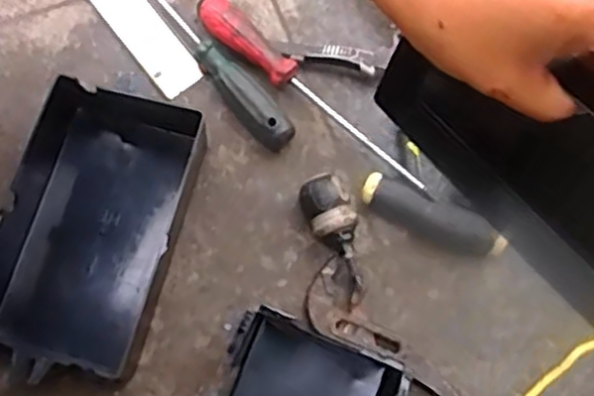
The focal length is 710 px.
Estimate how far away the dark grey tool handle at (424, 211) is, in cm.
56.7
